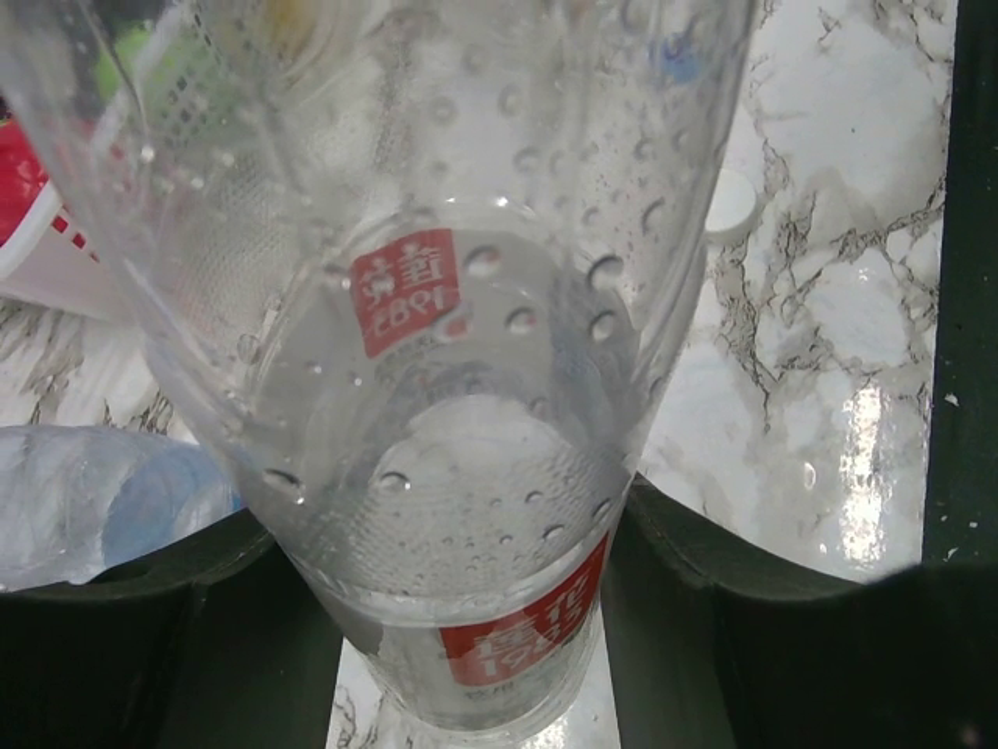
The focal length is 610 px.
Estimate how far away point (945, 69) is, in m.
0.305
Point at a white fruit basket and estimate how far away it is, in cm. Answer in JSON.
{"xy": [50, 266], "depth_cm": 28.9}
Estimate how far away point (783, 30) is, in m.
0.340
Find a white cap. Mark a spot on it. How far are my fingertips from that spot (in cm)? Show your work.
Where the fingertips would meet: pixel (477, 459), depth ≈ 14.9 cm
White cap: pixel (729, 225), depth ≈ 29.2 cm
Forward = object depth - fingertip depth = 29.2 - 14.9 = 14.3 cm
Right of the fingertips ≈ 11.5 cm
Down from the fingertips ≈ -9.4 cm
Straight-line distance = √(forward² + right² + down²) = √(14.3² + 11.5² + (-9.4)²) = 20.6 cm
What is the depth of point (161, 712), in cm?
6.3
